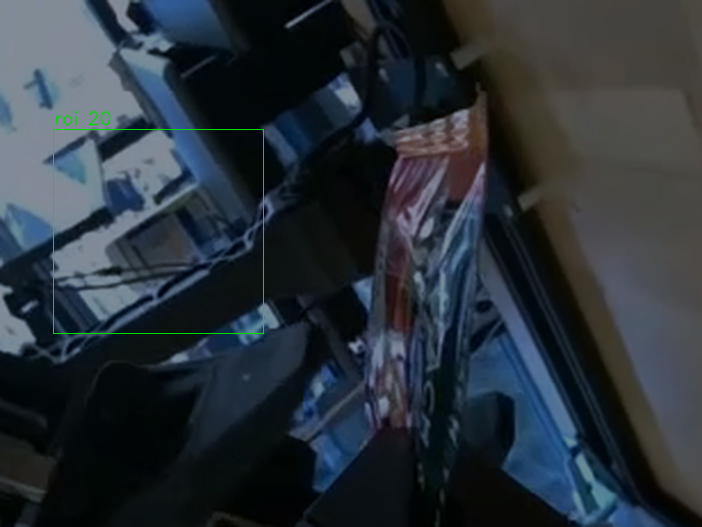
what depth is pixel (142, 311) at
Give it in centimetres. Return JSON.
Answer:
{"answer_cm": 49.2}
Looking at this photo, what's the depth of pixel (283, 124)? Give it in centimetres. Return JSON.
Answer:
{"answer_cm": 86.8}
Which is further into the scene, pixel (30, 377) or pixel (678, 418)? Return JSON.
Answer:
{"answer": "pixel (678, 418)"}
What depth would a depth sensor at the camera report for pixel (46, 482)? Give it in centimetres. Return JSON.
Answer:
{"answer_cm": 17.6}
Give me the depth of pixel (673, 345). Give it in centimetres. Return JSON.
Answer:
{"answer_cm": 47.7}
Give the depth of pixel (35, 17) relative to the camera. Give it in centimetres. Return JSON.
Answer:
{"answer_cm": 284.9}
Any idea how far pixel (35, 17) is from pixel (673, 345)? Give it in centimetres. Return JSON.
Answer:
{"answer_cm": 292.2}
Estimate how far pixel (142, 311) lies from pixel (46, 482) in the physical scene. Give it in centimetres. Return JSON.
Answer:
{"answer_cm": 32.3}
